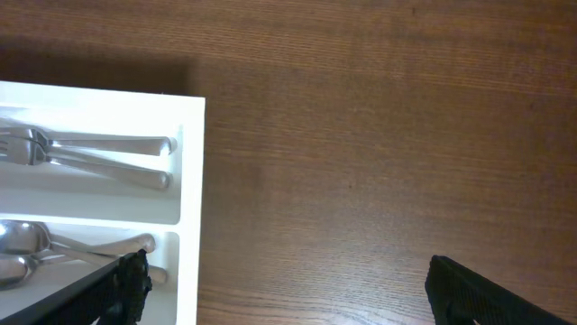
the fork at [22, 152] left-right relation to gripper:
left
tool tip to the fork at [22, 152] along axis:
8.0in
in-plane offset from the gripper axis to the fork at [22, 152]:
left by 10.8in, down by 1.8in
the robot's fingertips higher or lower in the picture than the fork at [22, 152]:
lower
